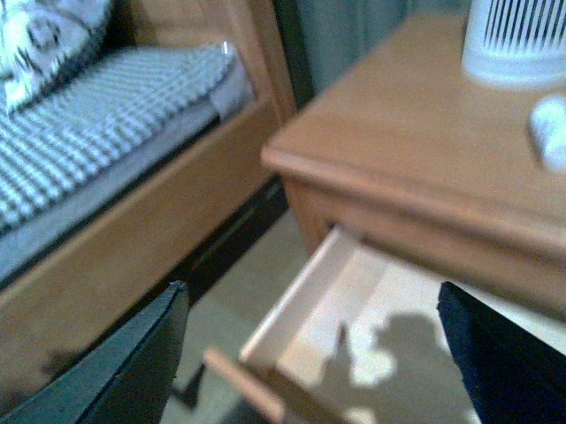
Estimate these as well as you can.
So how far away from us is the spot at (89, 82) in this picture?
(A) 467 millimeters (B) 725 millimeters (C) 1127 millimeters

B

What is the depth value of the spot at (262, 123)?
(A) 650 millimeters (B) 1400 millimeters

A

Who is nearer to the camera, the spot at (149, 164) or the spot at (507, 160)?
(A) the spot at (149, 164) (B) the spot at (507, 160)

B

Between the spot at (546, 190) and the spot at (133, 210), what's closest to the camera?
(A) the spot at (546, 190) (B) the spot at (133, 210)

A

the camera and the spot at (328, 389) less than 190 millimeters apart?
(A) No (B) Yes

A

